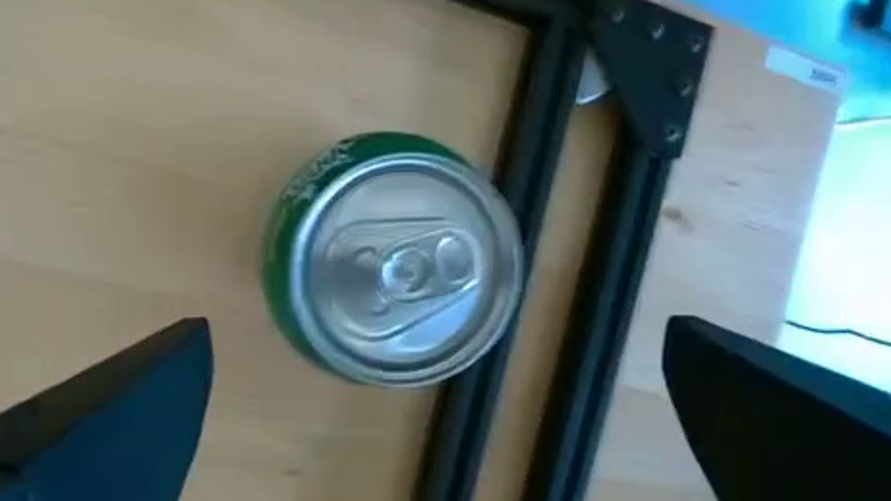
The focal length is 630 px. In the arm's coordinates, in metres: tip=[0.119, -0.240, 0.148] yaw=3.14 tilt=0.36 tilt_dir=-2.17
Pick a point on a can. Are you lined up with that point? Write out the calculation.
Can: pixel (393, 256)
Going straight down, the gripper lands at: (394, 306)
Offset right in the image ≈ -0.001 m
Offset up in the image ≈ 0.012 m
Image right, in the arm's axes = (cos(yaw), sin(yaw)) = (cos(3.14), sin(3.14)) = (-1.000, 0.002)
Image up, in the arm's axes = (-sin(yaw), cos(yaw)) = (-0.002, -1.000)
Move = offset right * image right + offset up * image up = -0.001 * (-1.000, 0.002) + 0.012 * (-0.002, -1.000) = (0.001, -0.012) m
New position = tip + move = (0.119, -0.240) + (0.001, -0.012) = (0.120, -0.252) m
Length of the move = sqrt(0.001^2 + (-0.012)^2) = 0.012 m
Lined up (within 0.02 m)? 0.012 < 0.02, so yes
